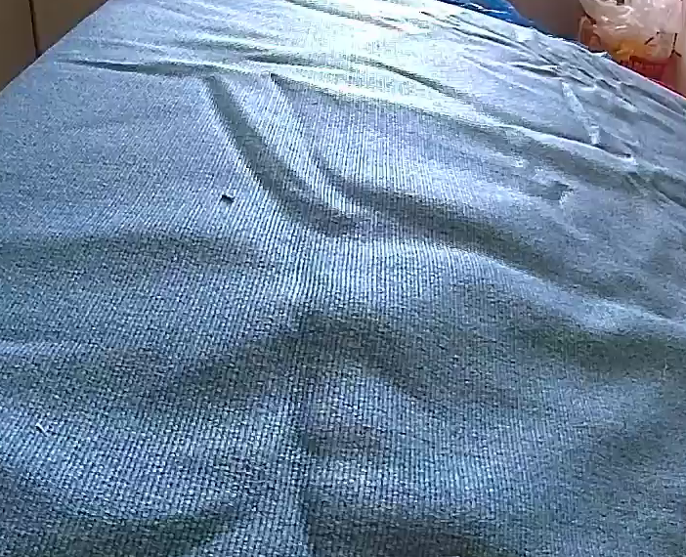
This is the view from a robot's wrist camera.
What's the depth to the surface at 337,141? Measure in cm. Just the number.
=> 21.8
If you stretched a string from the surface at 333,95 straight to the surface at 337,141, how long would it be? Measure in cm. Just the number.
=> 4.0
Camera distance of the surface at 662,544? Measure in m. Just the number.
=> 0.126
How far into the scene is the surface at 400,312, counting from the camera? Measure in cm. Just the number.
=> 15.8
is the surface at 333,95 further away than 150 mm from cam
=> yes
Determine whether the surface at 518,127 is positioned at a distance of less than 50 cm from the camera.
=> yes
